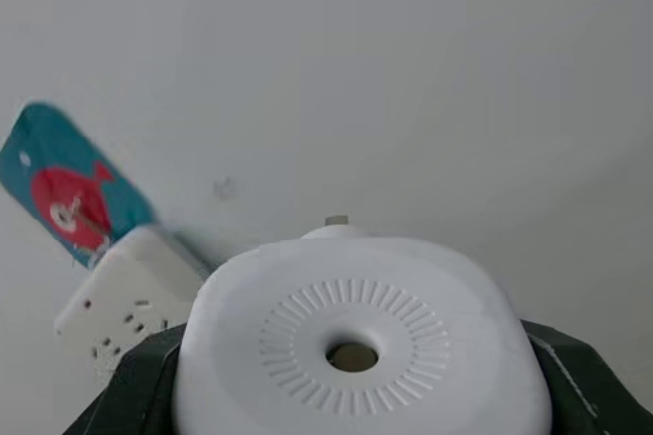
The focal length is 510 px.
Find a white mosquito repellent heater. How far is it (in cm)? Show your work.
Position in the image: (361, 403)
Edges: (176, 408), (549, 408)
Size in pixels = 549 - 176 = 373 px
Physical size: about 5.2 cm
Distance = focal length * physical size / size in pixels = 510 * 5.2 / 373 = 7.1 cm
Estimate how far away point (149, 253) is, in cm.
26.3
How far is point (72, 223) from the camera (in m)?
0.31
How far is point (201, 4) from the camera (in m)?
0.21
